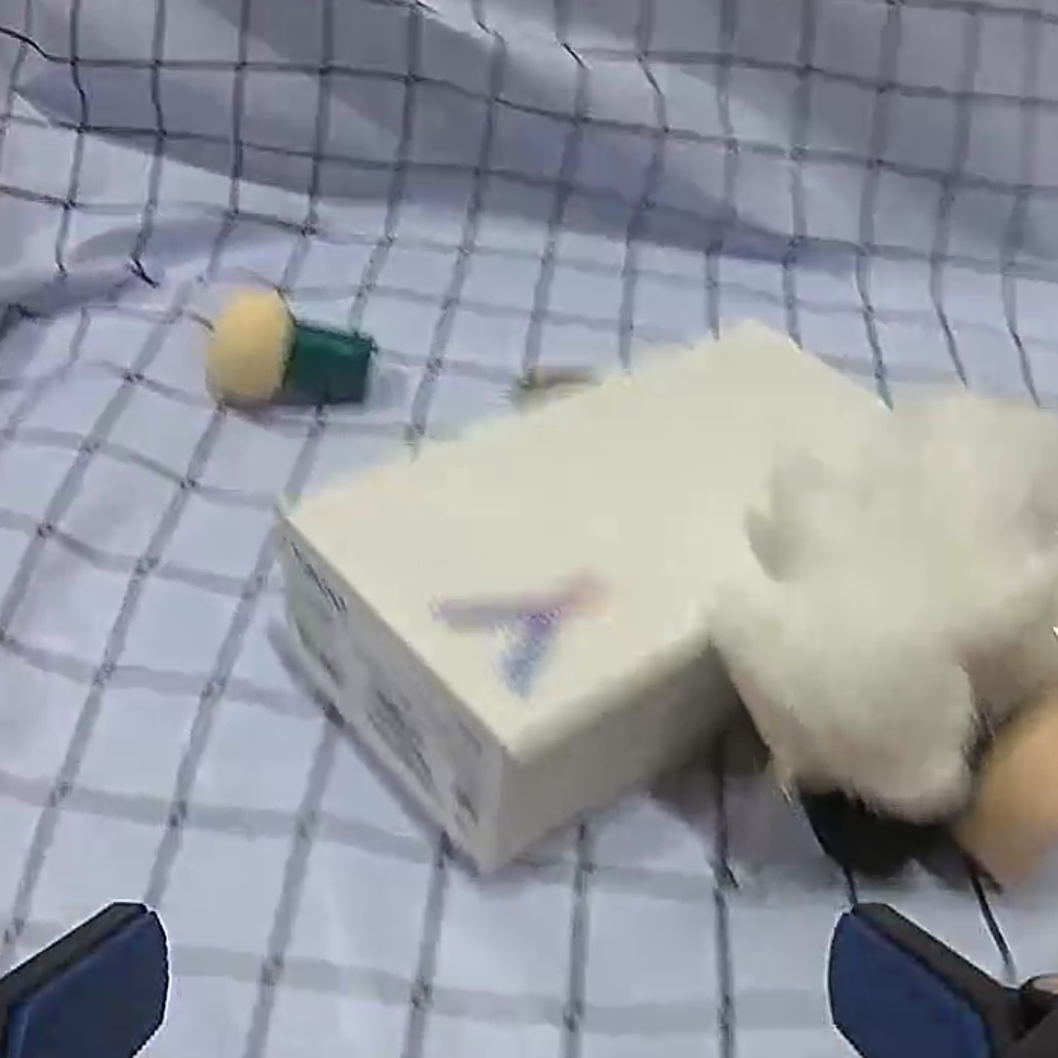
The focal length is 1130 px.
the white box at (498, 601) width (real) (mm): 98
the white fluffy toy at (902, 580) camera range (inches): 9.3
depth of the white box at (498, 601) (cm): 24.9
